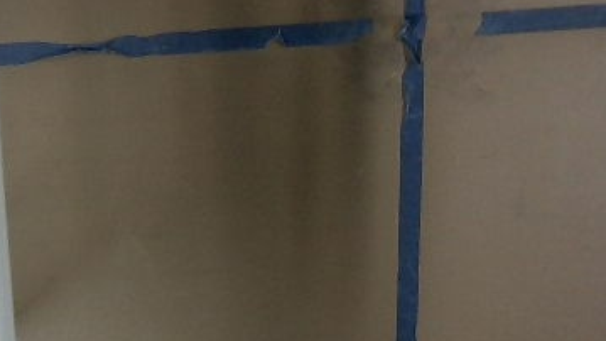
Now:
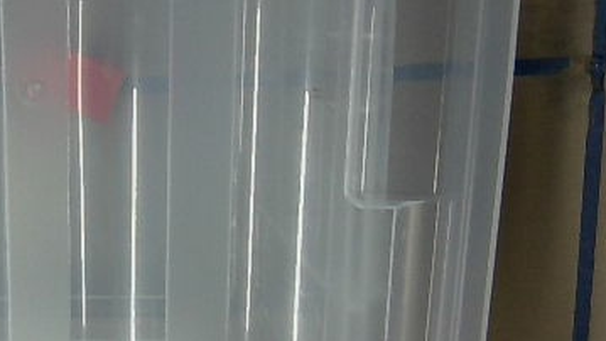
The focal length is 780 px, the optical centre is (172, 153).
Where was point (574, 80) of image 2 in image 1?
[380, 49]
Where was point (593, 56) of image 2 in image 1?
[405, 17]
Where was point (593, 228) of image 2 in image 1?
[415, 243]
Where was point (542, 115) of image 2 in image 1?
[338, 98]
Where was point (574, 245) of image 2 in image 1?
[391, 264]
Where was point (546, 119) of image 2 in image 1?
[343, 103]
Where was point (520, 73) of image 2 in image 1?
[305, 43]
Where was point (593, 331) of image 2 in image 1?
out of view
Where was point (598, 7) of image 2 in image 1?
out of view
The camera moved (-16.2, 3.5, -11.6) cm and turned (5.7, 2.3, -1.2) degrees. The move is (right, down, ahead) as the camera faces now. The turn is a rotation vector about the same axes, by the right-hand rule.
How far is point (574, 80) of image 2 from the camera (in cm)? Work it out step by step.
Same point in image 1: (380, 49)
Lens distortion: small
With the camera's turn undone = (380, 49) rotated by (-5.7, -2.3, 1.2) degrees = (347, 132)
Parallax in x = 347 - 574 = -227 px
Pixels from centre = 347 - 172 = 175 px
Depth = (focal length × move right - pixels from centre × move ahead) / parallax = (780 × (-16.2) - 175 × (-11.6)) / (-227) = (-12636 - (-2030)) / (-227) = -10606 / (-227) = 46.7 cm
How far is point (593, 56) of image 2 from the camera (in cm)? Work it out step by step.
Same point in image 1: (405, 17)
Lens distortion: small
With the camera's turn undone = (405, 17) rotated by (-5.7, -2.3, 1.2) degrees = (371, 101)
Parallax in x = 371 - 593 = -222 px
Pixels from centre = 371 - 172 = 199 px
Depth = (focal length × move right - pixels from centre × move ahead) / parallax = (780 × (-16.2) - 199 × (-11.6)) / (-222) = (-12636 - (-2308.4)) / (-222) = -10327.6 / (-222) = 46.5 cm
